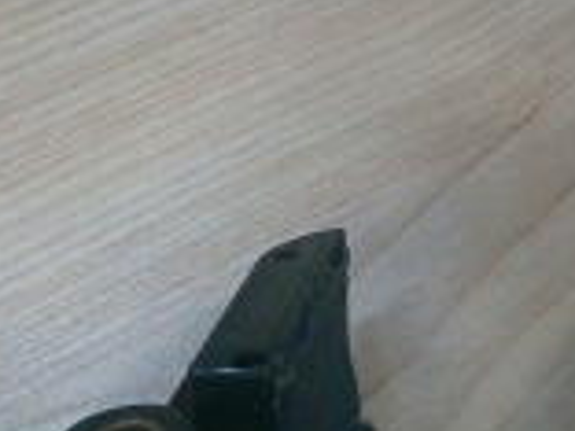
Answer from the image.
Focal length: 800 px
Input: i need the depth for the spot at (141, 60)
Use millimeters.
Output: 140 millimeters
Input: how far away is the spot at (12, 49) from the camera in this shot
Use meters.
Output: 0.144 meters
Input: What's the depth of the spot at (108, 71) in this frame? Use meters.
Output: 0.139 meters
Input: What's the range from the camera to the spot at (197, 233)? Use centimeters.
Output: 12.2 centimeters
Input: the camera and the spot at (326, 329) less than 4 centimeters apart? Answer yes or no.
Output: no
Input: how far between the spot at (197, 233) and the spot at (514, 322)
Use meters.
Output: 0.048 meters
